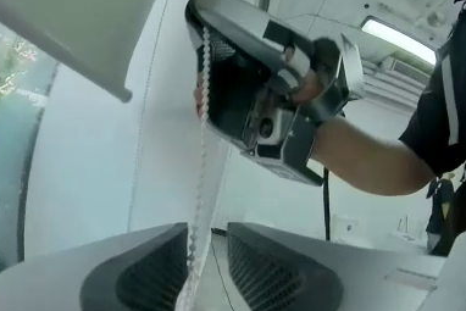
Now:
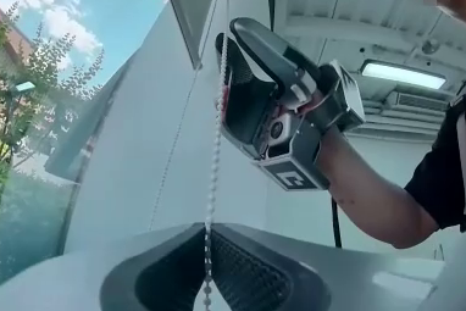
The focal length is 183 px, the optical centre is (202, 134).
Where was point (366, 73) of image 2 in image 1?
[366, 30]
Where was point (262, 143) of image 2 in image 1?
moved
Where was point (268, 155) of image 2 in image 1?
moved
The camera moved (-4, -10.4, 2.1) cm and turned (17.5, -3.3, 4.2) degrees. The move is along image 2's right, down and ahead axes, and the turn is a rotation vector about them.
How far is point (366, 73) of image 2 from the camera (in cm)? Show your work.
In image 1: (366, 30)
Lens distortion: too large to triangulate
Depth ≈ 142.6 cm
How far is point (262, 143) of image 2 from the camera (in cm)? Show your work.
In image 1: it moved, so can't triangulate
Depth ≈ 19.8 cm
